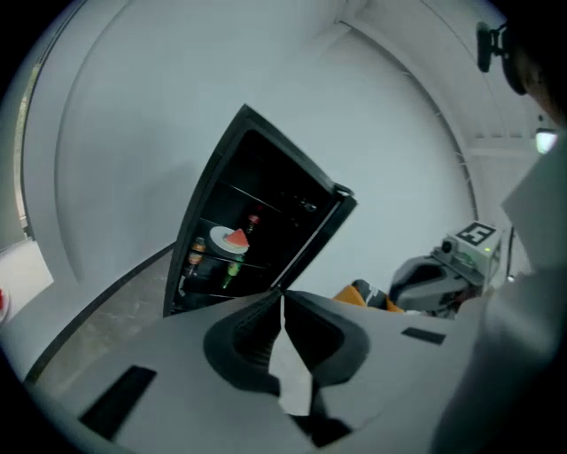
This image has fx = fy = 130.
> Is the plate at (221, 236) further away from the camera than point (373, 302)? Return a boolean.
false
> What is the depth separation between point (306, 203) and point (337, 268), the farther of the two? I need it in inches. Number only.
24.9
> Which is closer: point (285, 340), point (241, 126)?
point (241, 126)
> depth check: point (361, 216) beyond point (221, 144)? Return a boolean.
true
> Between the plate at (221, 236) and point (306, 203), how far is it? I need it in inches. Number only.
12.2
